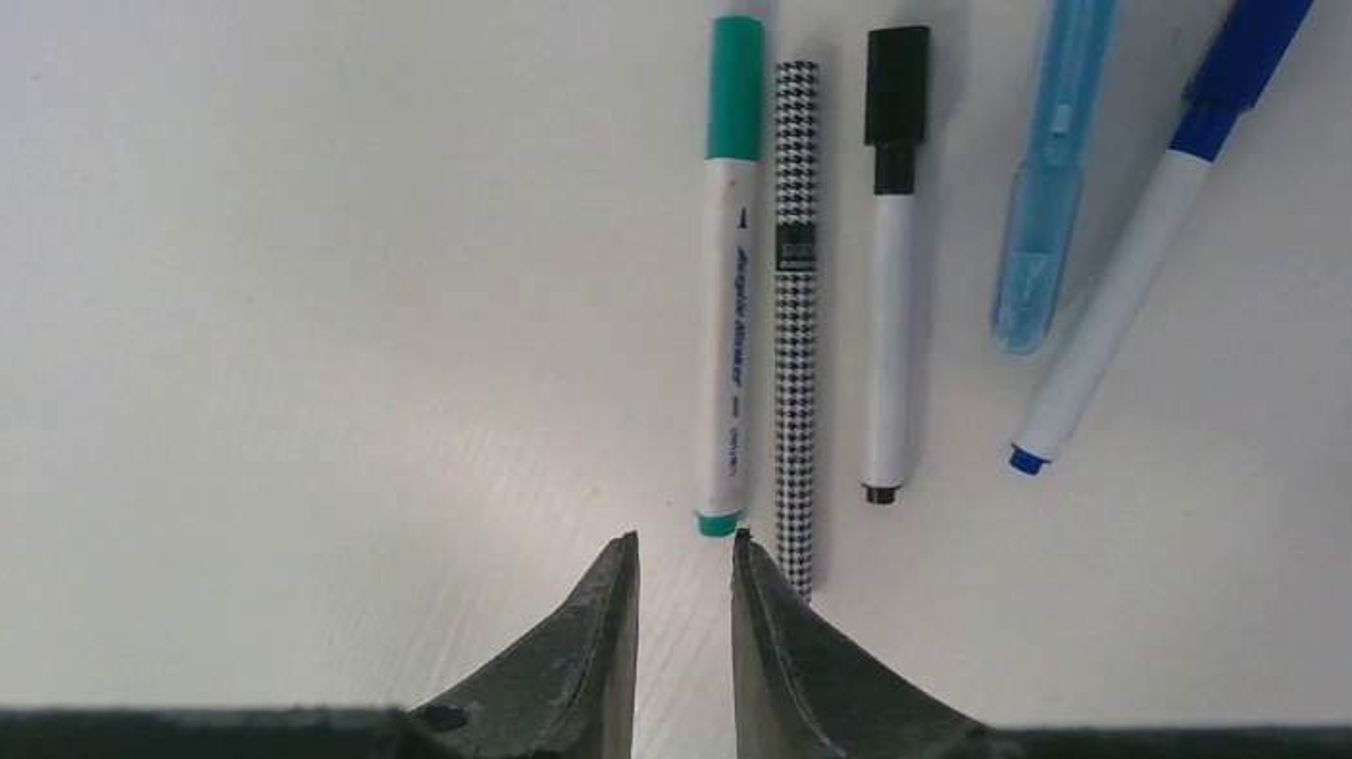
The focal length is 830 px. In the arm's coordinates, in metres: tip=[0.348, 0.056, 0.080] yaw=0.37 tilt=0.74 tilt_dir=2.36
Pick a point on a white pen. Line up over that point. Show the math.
White pen: pixel (901, 47)
Going straight down, the gripper lands at: (774, 477)
Gap right in the picture ≈ 0.026 m
Gap up in the picture ≈ 0.096 m
Picture right, in the arm's axes = (cos(yaw), sin(yaw)) = (cos(0.37), sin(0.37)) = (0.932, 0.362)
Picture up, in the arm's axes = (-sin(yaw), cos(yaw)) = (-0.362, 0.932)
Move = gap right · picture right + gap up · picture up = 0.026 · (0.932, 0.362) + 0.096 · (-0.362, 0.932) = (-0.011, 0.099) m
Goal = tip + move = (0.348, 0.056) + (-0.011, 0.099) = (0.337, 0.155) m
Length of the move = √((-0.011)² + 0.099²) = 0.100 m
Lined up before the move (within 0.02 m)? 0.100 ≥ 0.02, so no
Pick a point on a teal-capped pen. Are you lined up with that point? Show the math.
Teal-capped pen: pixel (1052, 229)
Going straight down, the gripper lands at: (774, 477)
Gap right in the picture ≈ 0.058 m
Gap up in the picture ≈ 0.059 m
Picture right, in the arm's axes = (cos(yaw), sin(yaw)) = (cos(0.37), sin(0.37)) = (0.932, 0.362)
Picture up, in the arm's axes = (-sin(yaw), cos(yaw)) = (-0.362, 0.932)
Move = gap right · picture right + gap up · picture up = 0.058 · (0.932, 0.362) + 0.059 · (-0.362, 0.932) = (0.033, 0.076) m
Goal = tip + move = (0.348, 0.056) + (0.033, 0.076) = (0.381, 0.132) m
Length of the move = √(0.033² + 0.076²) = 0.083 m
Lined up (within 0.02 m)? 0.083 ≥ 0.02, so no
